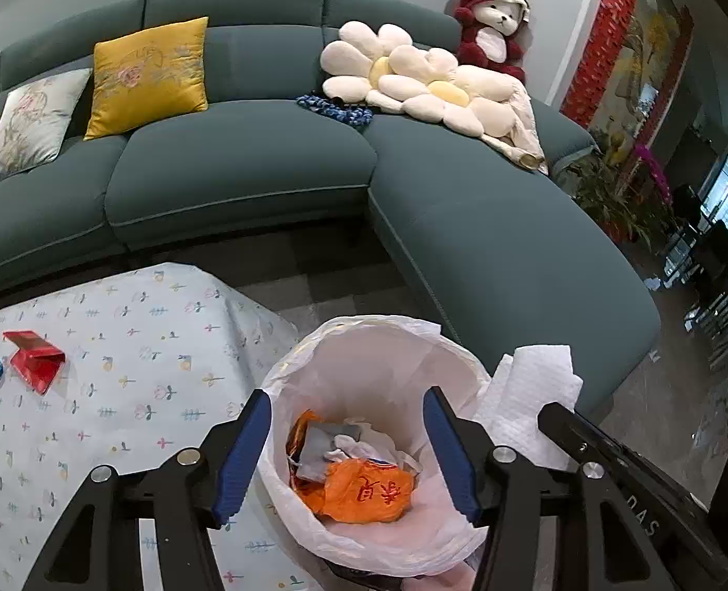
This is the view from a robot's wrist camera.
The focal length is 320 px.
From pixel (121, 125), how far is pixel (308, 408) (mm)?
996 millimetres.

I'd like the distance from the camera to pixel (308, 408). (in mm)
408 millimetres.

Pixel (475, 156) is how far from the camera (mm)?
845 millimetres.

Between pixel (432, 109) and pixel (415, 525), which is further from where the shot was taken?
Pixel (432, 109).

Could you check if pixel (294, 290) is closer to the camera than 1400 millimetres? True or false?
True.

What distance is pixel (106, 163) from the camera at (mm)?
588 millimetres.

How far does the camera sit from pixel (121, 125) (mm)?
673 millimetres.

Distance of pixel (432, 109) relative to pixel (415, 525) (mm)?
1148 millimetres.

